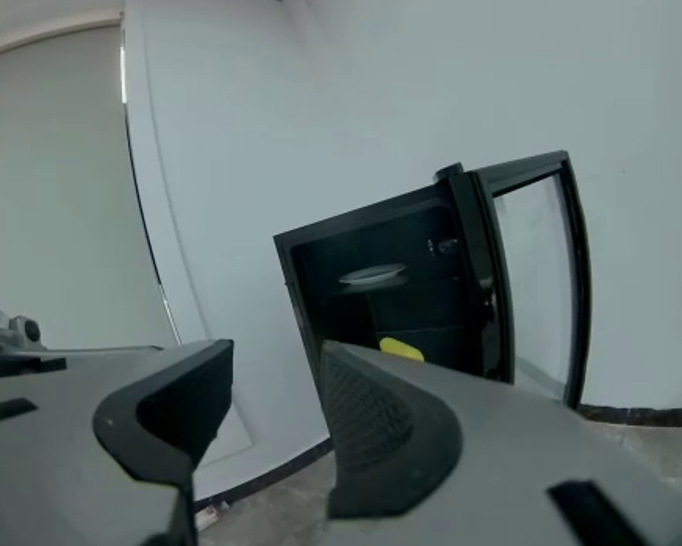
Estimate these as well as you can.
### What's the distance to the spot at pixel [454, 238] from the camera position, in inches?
Around 15.3 inches.

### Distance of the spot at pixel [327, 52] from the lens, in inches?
36.7 inches, roughly.

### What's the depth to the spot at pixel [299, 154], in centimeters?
About 97.2 centimeters.

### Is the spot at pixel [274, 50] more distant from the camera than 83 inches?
nope

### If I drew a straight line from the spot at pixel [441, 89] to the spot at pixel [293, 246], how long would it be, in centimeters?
That's roughly 84.9 centimeters.

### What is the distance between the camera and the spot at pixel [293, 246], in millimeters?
About 486 millimeters from the camera.

